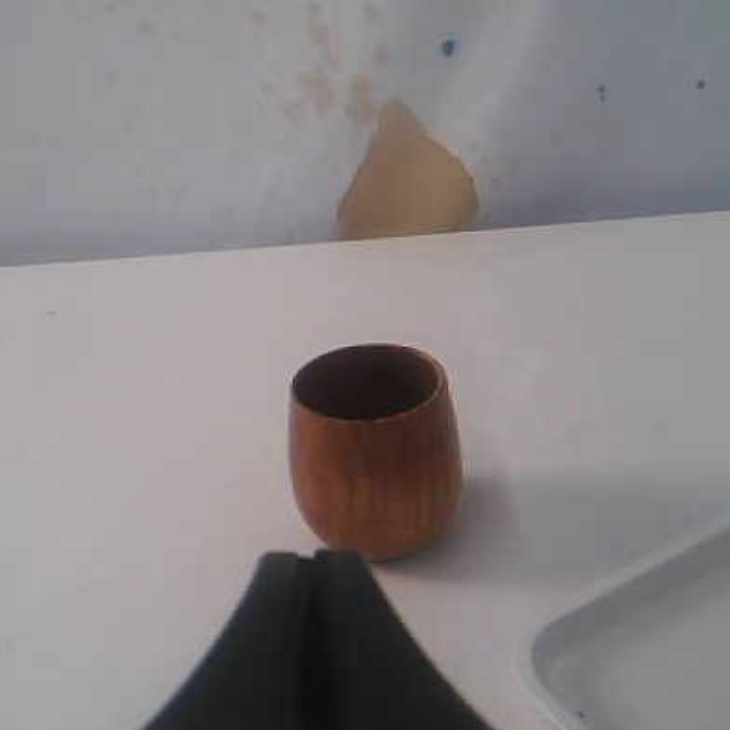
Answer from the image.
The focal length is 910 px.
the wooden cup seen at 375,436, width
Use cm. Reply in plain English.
Looks like 7.2 cm.
